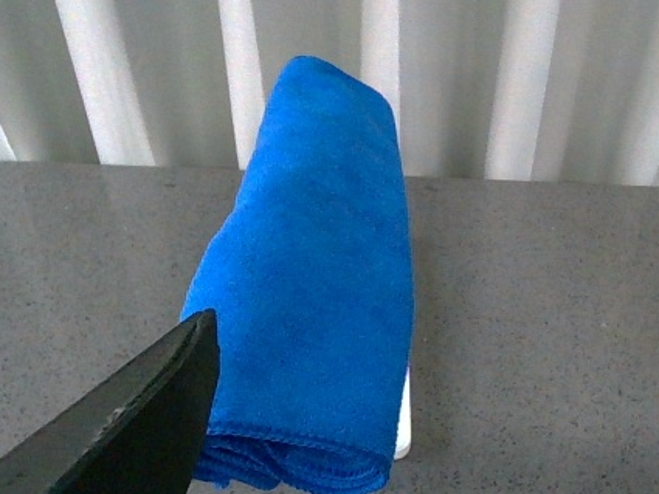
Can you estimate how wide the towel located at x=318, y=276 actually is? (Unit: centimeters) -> 11.6
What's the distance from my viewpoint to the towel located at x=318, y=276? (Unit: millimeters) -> 313
